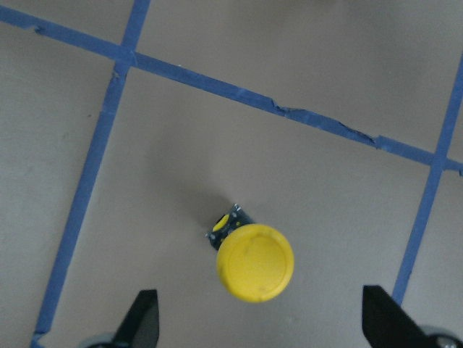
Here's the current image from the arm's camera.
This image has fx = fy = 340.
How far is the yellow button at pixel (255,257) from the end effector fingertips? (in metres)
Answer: Approx. 0.019 m
